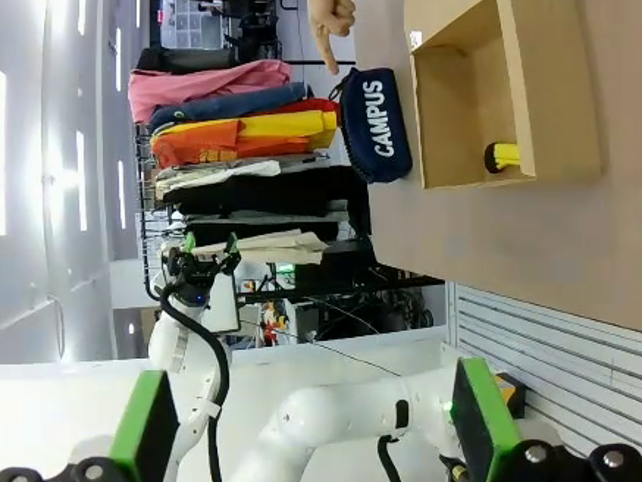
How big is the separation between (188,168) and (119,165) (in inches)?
193.15

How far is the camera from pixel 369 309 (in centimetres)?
316.5

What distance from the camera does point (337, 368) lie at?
1990 millimetres

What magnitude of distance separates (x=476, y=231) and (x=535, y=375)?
283 millimetres

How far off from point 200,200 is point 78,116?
12.167 feet

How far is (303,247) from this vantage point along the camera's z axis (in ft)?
6.923

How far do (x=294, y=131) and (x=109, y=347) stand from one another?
4.621m

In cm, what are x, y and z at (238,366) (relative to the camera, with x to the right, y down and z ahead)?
(-30.5, 47.1, 193.3)

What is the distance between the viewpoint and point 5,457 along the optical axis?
5.670ft

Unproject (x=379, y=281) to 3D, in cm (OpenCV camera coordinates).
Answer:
(29.6, 20.4, 265.6)

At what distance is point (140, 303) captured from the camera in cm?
634.0

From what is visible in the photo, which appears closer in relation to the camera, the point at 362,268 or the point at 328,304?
the point at 362,268

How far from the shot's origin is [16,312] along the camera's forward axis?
3139 mm

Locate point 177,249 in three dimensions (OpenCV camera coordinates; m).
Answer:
(-0.296, 0.018, 1.067)

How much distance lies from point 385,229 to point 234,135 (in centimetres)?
114.0

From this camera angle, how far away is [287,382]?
1.953 m

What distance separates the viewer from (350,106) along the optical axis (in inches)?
36.33

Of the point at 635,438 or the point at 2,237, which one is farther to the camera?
the point at 2,237

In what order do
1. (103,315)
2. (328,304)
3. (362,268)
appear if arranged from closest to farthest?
(362,268)
(328,304)
(103,315)

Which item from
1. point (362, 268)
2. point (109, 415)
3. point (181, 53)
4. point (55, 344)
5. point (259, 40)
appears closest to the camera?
point (109, 415)

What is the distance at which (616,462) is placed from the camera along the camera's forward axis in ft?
0.286

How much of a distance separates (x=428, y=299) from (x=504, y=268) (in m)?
2.307

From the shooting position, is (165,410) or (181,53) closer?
(165,410)
